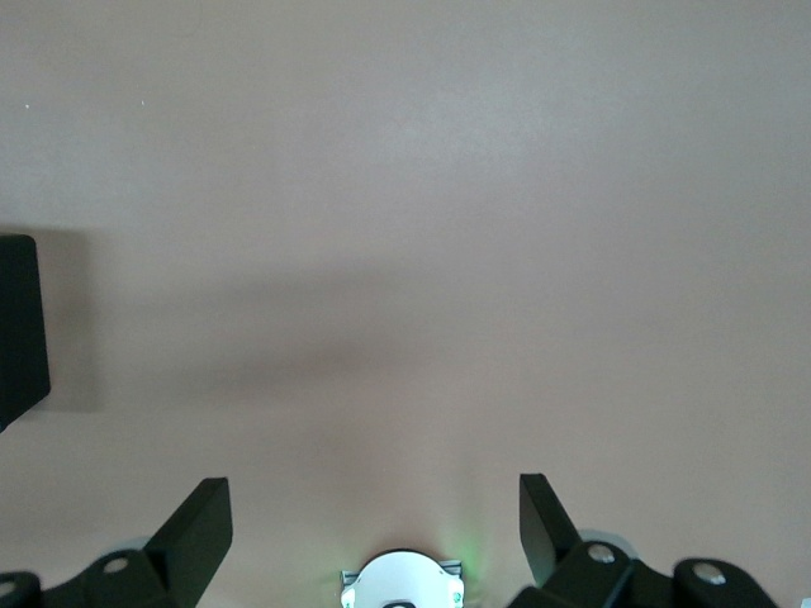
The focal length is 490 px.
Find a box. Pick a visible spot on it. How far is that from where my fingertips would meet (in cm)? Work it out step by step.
Where the fingertips would meet: pixel (376, 484), depth ≈ 16.4 cm
Box: pixel (19, 323), depth ≈ 60.6 cm
Forward = object depth - fingertip depth = 60.6 - 16.4 = 44.2 cm
Right of the fingertips ≈ -47.4 cm
Down from the fingertips ≈ -3.8 cm
Total distance = √(forward² + right² + down²) = √(44.2² + (-47.4)² + (-3.8)²) = 64.9 cm
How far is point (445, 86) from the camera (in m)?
0.589
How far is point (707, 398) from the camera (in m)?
0.688
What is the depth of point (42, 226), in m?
0.623
